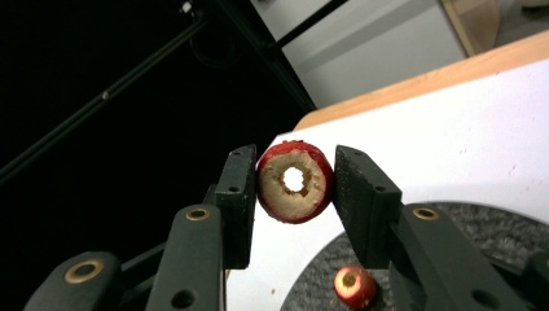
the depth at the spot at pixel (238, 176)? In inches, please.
Estimated at 3.3 inches.
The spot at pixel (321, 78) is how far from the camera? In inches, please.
About 67.4 inches.
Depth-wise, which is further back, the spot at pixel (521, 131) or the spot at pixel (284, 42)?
The spot at pixel (284, 42) sits farther back.
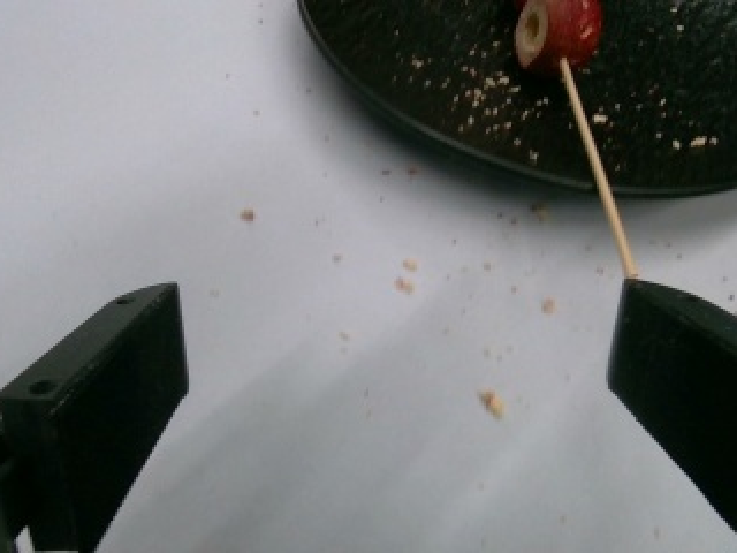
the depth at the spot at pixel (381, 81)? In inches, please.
Estimated at 6.6 inches.
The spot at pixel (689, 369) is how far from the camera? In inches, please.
About 3.1 inches.
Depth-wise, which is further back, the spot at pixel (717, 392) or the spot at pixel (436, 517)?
The spot at pixel (436, 517) sits farther back.
